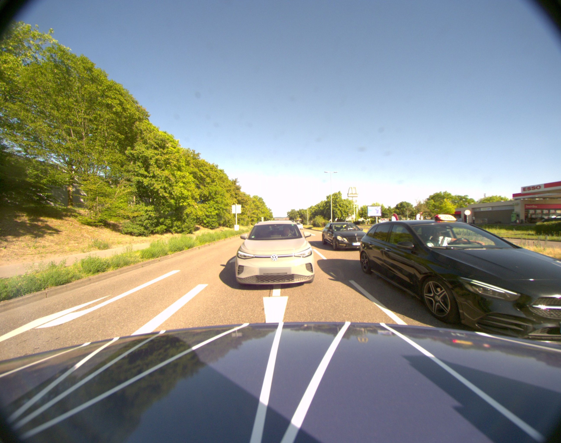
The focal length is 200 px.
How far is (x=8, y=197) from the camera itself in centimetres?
1072

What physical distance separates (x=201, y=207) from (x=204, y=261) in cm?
1535

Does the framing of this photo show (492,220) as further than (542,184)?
Yes

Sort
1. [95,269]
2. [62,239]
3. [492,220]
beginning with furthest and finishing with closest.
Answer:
1. [492,220]
2. [62,239]
3. [95,269]

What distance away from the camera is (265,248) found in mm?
4937

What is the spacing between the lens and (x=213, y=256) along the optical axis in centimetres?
1031

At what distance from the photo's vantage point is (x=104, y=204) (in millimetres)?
15830

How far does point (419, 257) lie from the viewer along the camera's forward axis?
348 centimetres

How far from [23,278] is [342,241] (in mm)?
11410

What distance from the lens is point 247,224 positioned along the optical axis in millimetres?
59188

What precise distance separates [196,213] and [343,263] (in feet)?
59.8

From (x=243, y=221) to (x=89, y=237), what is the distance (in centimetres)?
4580

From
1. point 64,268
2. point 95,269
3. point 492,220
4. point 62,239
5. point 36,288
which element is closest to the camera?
point 36,288

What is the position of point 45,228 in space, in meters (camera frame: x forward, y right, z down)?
(10.52, -12.58, 0.25)

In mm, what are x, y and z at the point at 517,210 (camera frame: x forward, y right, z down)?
(34515, 41357, -2310)

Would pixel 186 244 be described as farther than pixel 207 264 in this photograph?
Yes

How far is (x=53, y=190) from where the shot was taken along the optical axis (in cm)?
1199

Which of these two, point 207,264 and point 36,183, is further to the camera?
point 36,183

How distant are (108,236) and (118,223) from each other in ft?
3.68

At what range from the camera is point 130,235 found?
14.6m

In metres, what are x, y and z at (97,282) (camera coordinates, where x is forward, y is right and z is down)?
(5.76, -5.39, 1.71)

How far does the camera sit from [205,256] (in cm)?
1063

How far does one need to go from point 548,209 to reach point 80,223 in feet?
210
